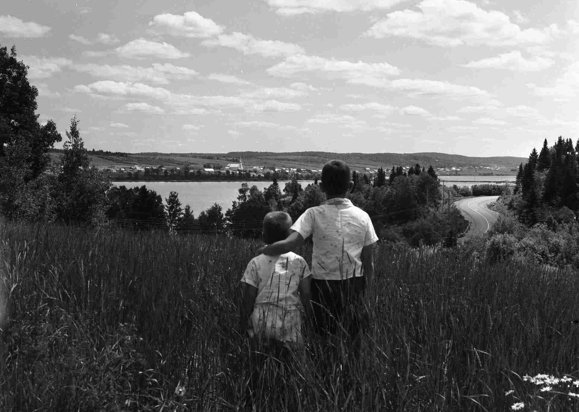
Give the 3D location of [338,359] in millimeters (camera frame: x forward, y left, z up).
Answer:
(2809, -258, -813)

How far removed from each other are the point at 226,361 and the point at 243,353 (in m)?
0.17

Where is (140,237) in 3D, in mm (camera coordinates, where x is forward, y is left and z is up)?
(7551, 2123, -451)

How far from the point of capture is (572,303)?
482 cm

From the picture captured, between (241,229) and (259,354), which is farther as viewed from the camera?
(241,229)

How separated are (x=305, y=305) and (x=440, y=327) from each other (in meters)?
0.84

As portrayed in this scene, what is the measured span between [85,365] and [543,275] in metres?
5.65

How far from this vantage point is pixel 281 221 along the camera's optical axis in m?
3.34

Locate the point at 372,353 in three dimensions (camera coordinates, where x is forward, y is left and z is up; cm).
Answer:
(267, -42, -74)

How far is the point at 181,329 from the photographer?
3.29m

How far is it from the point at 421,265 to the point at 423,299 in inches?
60.1

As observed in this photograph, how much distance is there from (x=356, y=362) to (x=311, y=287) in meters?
0.92

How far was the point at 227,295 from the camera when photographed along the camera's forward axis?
161 inches

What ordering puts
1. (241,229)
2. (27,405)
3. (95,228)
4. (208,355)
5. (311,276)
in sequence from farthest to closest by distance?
(241,229) > (95,228) > (311,276) > (208,355) > (27,405)

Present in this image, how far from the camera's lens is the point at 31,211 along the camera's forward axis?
104ft

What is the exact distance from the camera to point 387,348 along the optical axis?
266 cm

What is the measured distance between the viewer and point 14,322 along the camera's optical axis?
2.97m

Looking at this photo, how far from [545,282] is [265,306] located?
13.5 feet

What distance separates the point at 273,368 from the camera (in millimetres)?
2816

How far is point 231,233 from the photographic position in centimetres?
812

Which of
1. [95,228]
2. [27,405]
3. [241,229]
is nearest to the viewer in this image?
[27,405]

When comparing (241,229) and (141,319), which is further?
(241,229)

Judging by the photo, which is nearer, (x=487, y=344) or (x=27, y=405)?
(x=27, y=405)
